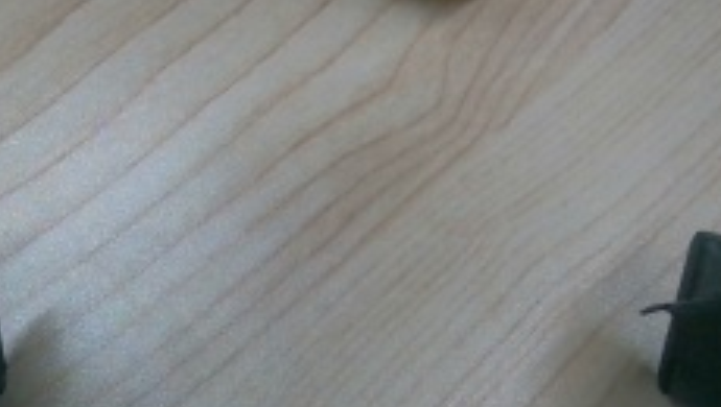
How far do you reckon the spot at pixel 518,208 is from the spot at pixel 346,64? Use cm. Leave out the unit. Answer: 4.1
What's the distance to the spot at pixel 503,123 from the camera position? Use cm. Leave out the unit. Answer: 12.6
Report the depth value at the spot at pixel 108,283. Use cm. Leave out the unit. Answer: 10.3
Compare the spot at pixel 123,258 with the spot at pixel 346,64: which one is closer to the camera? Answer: spot at pixel 123,258
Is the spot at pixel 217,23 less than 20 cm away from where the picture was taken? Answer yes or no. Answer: yes
